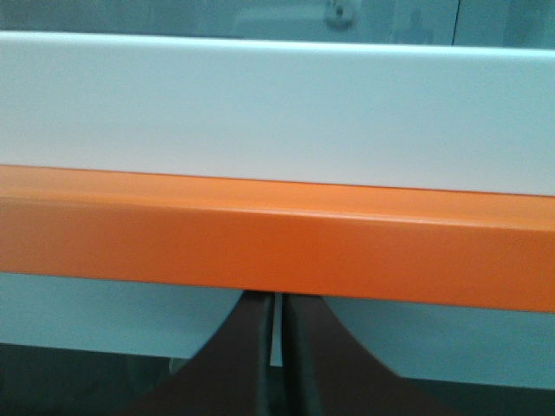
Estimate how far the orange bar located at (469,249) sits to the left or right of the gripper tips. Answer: Seen from the wrist camera, the orange bar located at (469,249) is offset from the fingertips by 4.3 centimetres right.
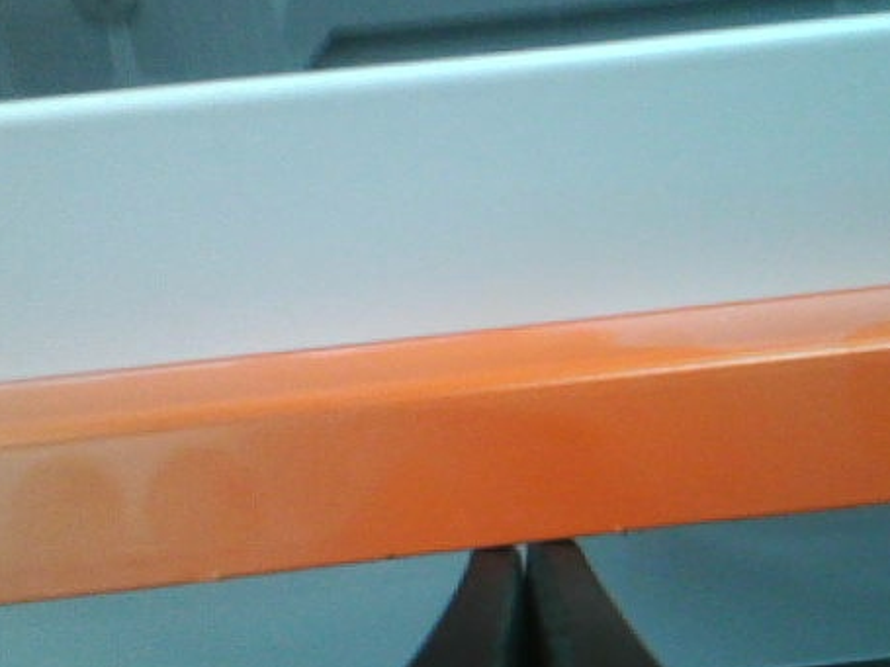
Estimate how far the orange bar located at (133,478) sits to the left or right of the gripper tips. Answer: Seen from the wrist camera, the orange bar located at (133,478) is offset from the fingertips by 4.5 centimetres left.
